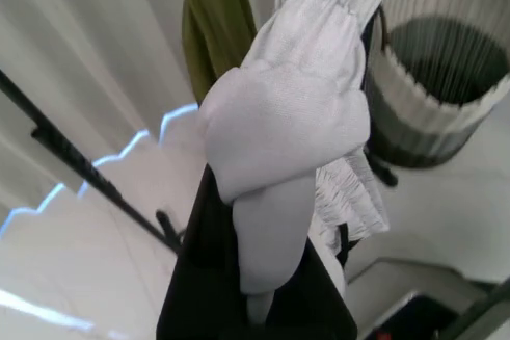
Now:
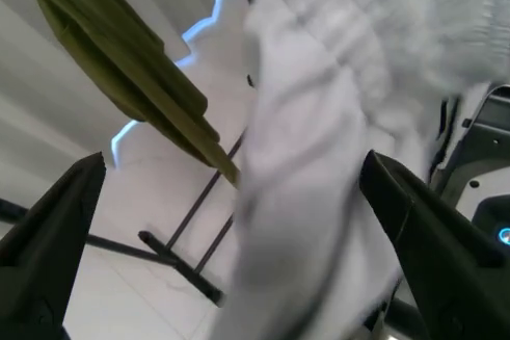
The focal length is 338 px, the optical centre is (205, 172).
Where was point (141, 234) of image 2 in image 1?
[158, 213]
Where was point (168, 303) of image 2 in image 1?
[159, 285]
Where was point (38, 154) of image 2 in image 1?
[97, 103]
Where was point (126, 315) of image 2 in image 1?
[116, 279]
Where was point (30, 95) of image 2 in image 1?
[114, 49]
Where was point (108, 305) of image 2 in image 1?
[104, 263]
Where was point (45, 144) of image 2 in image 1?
[106, 96]
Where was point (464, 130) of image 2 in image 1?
out of view
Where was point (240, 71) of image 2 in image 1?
hidden
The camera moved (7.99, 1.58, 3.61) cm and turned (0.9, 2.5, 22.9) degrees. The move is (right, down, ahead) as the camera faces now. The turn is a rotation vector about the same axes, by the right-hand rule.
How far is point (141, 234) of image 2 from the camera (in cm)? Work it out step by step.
Match in image 1: (158, 213)
Lens distortion: small
Corrected for the turn = (158, 213) rotated by (-0.9, -2.5, -22.9) degrees = (164, 237)
Disparity in x = 164 - 141 = 23 px
Pixels from centre = 164 - 205 = -41 px
Depth = (focal length * move right - pixels from centre * move ahead) / disparity = (338 * 7.99 - (-41) * 3.61) / 23 = (2700.62 - (-148.01)) / 23 = 2848.63 / 23 = 123.9 cm
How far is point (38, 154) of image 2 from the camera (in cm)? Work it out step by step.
Match in image 1: (97, 103)
Lens distortion: small
Corrected for the turn = (97, 103) rotated by (-0.9, -2.5, -22.9) degrees = (63, 158)
Disparity in x = 63 - 38 = 25 px
Pixels from centre = 63 - 205 = -142 px
Depth = (focal length * move right - pixels from centre * move ahead) / disparity = (338 * 7.99 - (-142) * 3.61) / 25 = (2700.62 - (-512.62)) / 25 = 3213.24 / 25 = 128.5 cm
